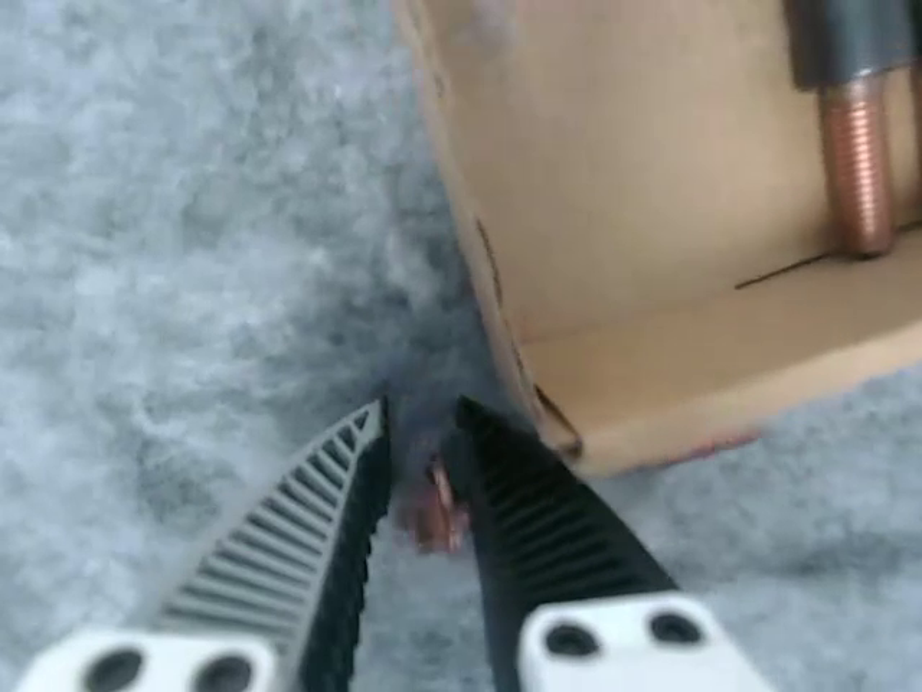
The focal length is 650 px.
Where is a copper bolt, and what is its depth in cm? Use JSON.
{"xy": [853, 114], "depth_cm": 12.1}
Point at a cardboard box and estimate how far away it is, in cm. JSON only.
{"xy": [628, 154], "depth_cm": 12.5}
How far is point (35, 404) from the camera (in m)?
0.121
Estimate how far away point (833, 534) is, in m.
0.139
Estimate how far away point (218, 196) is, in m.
0.120
